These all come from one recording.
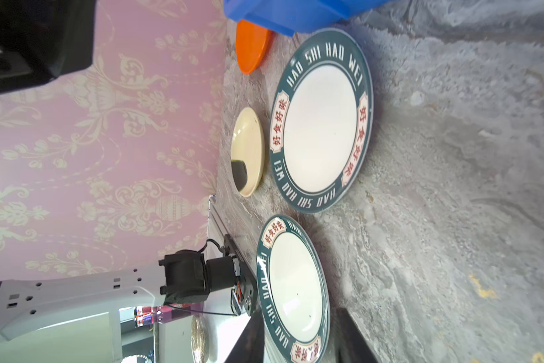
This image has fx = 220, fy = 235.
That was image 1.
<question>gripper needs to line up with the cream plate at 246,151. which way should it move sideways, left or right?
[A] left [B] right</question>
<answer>A</answer>
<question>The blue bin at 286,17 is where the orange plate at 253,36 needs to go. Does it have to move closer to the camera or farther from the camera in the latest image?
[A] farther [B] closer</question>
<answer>B</answer>
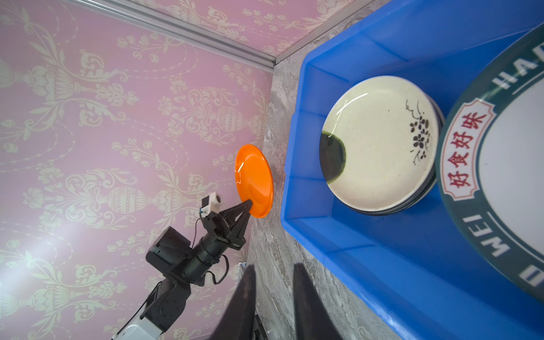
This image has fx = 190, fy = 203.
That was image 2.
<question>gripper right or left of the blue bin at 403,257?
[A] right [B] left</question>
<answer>B</answer>
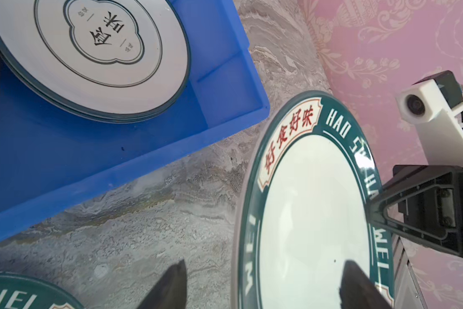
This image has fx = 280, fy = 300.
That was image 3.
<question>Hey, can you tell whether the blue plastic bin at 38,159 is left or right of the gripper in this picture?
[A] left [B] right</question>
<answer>A</answer>
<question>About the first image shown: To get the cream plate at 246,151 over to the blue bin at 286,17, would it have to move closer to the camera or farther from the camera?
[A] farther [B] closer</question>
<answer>B</answer>
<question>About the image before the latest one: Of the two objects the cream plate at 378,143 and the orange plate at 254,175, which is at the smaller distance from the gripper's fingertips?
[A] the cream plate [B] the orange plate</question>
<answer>A</answer>
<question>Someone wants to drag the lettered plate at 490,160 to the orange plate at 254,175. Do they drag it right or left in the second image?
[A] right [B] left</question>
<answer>B</answer>
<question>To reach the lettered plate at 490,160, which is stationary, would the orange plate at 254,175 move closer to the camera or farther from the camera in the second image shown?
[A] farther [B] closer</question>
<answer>B</answer>
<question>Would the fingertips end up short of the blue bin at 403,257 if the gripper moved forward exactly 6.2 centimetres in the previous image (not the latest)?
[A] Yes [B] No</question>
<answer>A</answer>
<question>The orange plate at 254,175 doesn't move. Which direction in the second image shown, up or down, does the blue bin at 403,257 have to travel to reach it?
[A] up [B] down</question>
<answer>A</answer>
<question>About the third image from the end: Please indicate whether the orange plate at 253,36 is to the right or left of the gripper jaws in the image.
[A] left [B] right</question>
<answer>A</answer>
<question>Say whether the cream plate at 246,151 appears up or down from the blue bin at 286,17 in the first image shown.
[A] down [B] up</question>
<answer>A</answer>
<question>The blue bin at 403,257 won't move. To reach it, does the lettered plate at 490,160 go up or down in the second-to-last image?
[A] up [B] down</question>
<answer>B</answer>
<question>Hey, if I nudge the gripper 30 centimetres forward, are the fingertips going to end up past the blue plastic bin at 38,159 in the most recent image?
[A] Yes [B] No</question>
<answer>A</answer>
